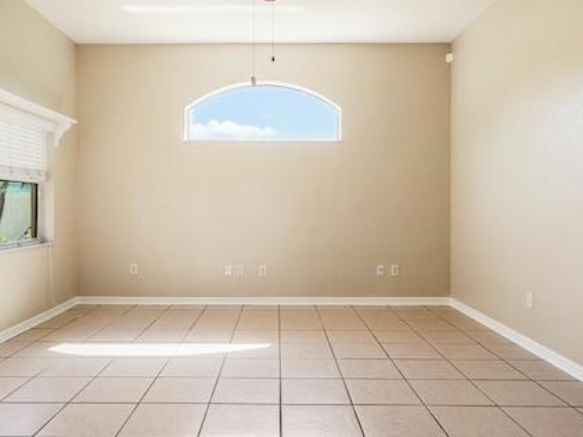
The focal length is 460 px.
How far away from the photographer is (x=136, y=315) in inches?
190

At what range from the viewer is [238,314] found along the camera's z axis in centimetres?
494

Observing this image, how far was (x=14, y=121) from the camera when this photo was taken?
391 centimetres

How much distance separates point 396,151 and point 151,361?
3.59 metres

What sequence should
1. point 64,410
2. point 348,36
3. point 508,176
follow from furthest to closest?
point 348,36, point 508,176, point 64,410

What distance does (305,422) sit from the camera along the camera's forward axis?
2.54 m

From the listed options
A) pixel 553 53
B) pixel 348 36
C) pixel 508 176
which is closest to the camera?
pixel 553 53

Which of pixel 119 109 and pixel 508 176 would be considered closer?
pixel 508 176

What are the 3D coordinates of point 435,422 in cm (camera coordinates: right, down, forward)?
(78, 111, 259)

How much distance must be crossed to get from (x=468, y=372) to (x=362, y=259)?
225 cm

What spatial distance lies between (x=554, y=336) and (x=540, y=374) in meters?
0.36

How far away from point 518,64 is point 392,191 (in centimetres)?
195

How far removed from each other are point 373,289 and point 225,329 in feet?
6.49

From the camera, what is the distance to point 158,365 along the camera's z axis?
11.1 feet

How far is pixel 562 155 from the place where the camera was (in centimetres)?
343

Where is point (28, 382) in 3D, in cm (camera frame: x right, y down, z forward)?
(-176, 110, 302)

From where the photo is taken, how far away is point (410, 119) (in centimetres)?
547

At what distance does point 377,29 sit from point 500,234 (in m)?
2.48

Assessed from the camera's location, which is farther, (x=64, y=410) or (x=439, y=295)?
(x=439, y=295)

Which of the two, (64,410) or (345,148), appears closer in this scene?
(64,410)

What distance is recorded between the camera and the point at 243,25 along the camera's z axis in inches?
187

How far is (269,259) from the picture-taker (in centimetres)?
545

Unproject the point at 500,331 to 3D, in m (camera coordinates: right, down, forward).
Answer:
(1.89, 1.02, 4.34)
